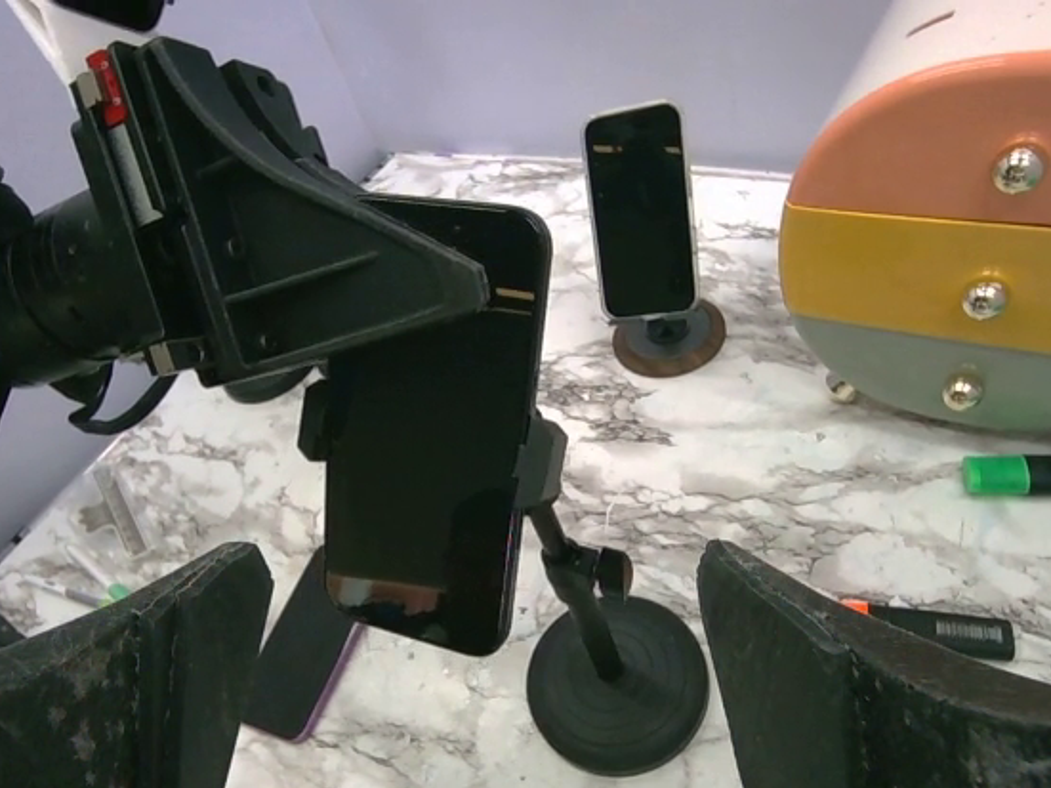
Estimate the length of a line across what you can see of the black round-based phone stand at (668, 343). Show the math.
True span ≈ 9.4 cm
Opposite edges: (616, 358), (726, 327)
Span in the image = √((726 − 616)² + (358 − 327)²) = 114 px
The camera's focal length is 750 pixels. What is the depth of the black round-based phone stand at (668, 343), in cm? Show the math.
Depth = focal length × true span ÷ span in the image = 750 × 9.4 ÷ 114 = 61.8 cm
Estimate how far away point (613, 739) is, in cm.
43.8
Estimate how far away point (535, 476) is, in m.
0.225
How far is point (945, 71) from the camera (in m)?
0.337
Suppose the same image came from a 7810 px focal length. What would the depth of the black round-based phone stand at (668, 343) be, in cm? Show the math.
Depth = focal length × true span ÷ span in the image = 7810 × 9.4 ÷ 114 = 644.0 cm
